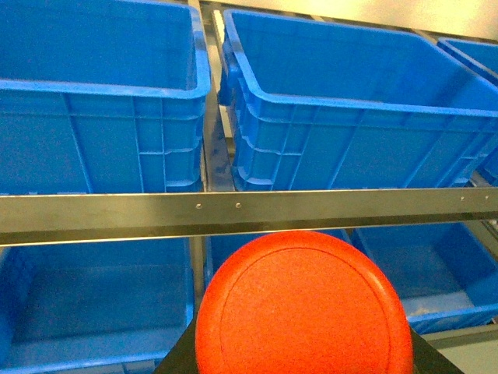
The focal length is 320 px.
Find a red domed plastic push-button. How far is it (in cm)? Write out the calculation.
Position in the image: (298, 303)
Opposite edges: (202, 302), (400, 302)
Apparent size = 400 - 202 = 198 px
True size ≈ 4.1 cm
Depth = focal length * true size / apparent size = 320 * 4.1 / 198 = 6.6 cm
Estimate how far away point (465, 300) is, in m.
0.943
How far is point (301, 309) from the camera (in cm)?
6.6
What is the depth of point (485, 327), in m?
0.847
